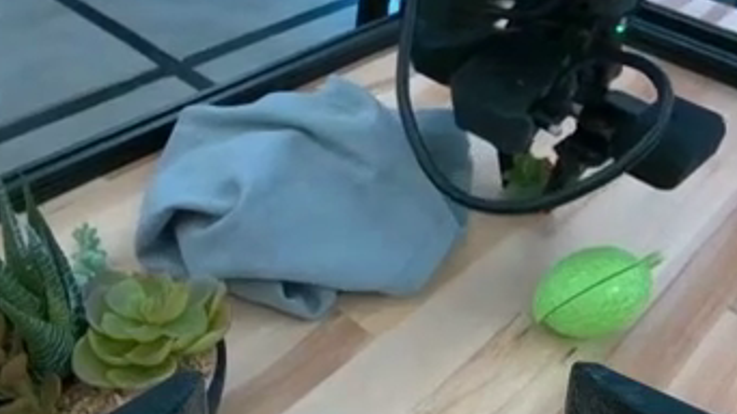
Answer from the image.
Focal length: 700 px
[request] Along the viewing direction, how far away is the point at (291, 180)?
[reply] 39.9 centimetres
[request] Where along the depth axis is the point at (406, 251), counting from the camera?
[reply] 40.3 centimetres
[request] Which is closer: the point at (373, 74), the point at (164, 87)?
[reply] the point at (373, 74)
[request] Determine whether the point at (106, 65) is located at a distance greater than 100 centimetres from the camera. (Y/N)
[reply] Y
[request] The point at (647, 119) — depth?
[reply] 39.7 centimetres
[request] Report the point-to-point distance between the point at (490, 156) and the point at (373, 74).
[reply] 14.3 centimetres
